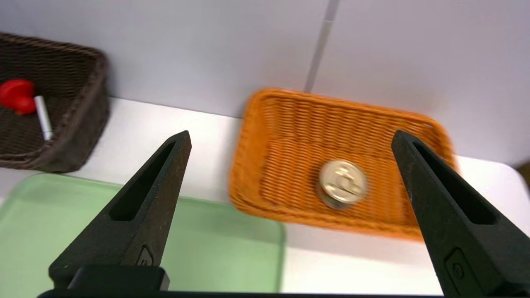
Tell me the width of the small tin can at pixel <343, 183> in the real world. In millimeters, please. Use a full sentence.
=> The small tin can at pixel <343, 183> has a width of 70 millimeters.
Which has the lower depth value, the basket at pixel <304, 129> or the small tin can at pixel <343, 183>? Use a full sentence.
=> Of the small tin can at pixel <343, 183> and the basket at pixel <304, 129>, the one nearer the lens is the small tin can.
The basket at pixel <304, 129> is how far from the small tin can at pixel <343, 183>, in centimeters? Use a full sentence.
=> The actual distance between the small tin can at pixel <343, 183> and the basket at pixel <304, 129> is close to 11.4 centimeters.
